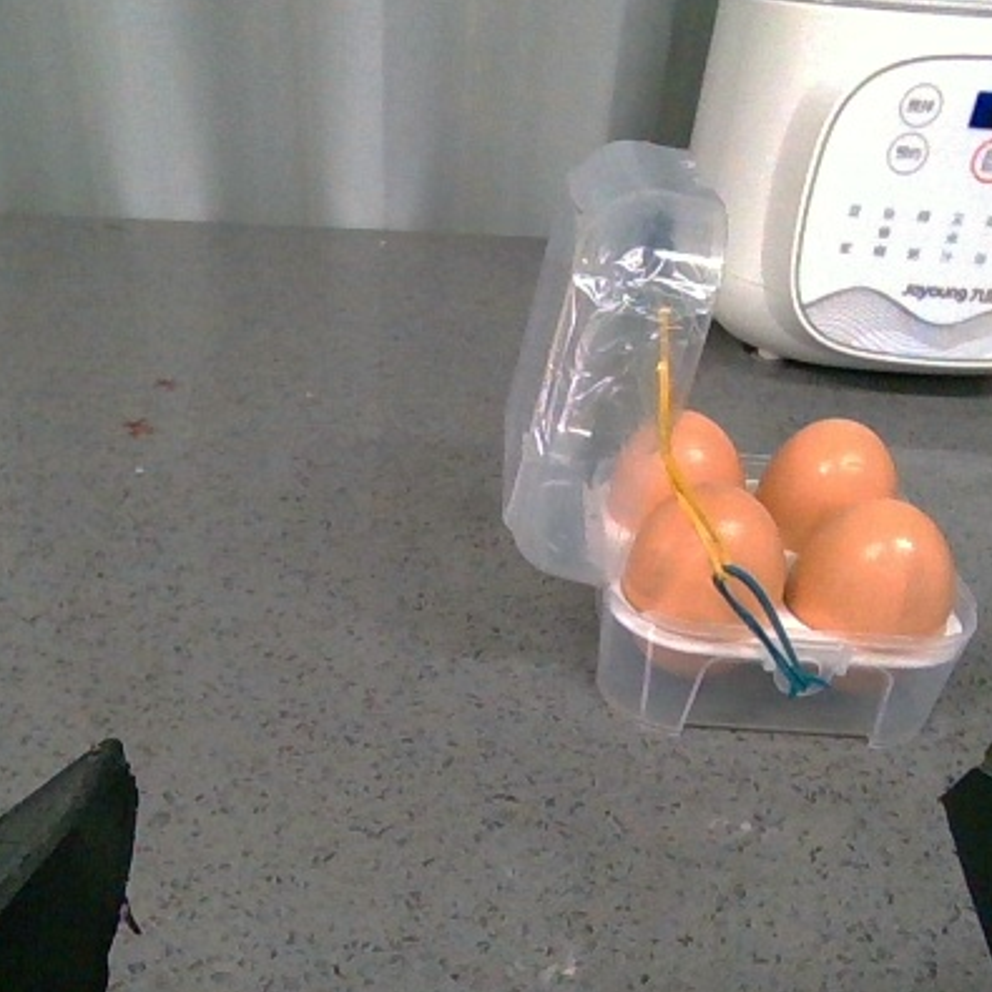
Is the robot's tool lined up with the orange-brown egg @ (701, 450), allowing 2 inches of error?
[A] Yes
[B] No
[B] No
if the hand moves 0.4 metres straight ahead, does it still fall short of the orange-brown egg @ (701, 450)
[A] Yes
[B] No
[B] No
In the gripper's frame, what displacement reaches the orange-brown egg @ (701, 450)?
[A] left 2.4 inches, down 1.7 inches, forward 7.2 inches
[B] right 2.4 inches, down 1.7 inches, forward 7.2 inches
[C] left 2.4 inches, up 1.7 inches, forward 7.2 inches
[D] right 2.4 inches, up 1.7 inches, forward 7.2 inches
[B] right 2.4 inches, down 1.7 inches, forward 7.2 inches
